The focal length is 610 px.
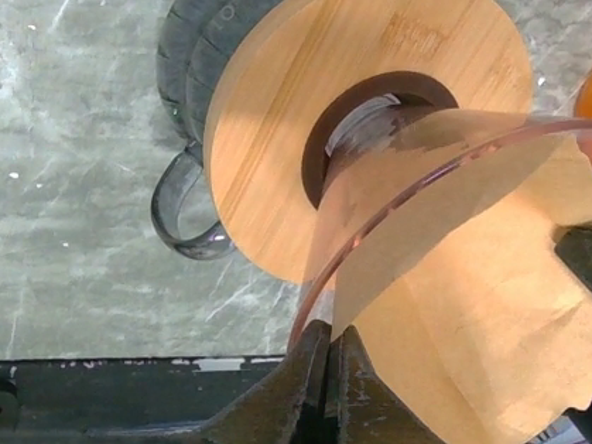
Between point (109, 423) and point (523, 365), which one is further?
point (109, 423)

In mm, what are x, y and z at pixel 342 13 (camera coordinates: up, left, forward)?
(59, -14, 177)

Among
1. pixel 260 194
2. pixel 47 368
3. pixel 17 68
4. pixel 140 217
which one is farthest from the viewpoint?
pixel 47 368

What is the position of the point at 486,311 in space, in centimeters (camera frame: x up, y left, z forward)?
(-2.6, -5.4, 16.8)

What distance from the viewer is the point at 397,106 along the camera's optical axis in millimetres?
203

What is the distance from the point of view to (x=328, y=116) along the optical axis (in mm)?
196

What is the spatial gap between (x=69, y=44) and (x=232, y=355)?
219 millimetres

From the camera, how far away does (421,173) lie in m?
0.138

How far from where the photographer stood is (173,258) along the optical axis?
34.5 centimetres

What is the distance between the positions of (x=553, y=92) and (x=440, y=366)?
0.258 metres

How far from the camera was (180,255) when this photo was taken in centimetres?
34.4

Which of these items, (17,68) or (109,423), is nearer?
(17,68)

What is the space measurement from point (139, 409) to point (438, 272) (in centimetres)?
29.8

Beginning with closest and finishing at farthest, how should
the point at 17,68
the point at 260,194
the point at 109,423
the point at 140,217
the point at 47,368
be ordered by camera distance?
the point at 260,194
the point at 17,68
the point at 140,217
the point at 47,368
the point at 109,423

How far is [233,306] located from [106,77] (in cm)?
15.9

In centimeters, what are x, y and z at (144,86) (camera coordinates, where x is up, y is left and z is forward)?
(6.0, 6.7, 28.6)

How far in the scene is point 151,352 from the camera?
38.1 centimetres

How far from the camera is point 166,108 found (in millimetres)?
292

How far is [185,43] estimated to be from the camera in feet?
0.805

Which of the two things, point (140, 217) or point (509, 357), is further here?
point (140, 217)

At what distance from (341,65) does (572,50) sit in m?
0.226

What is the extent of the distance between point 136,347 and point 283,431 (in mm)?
312

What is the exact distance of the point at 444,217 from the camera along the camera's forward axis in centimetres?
13.8
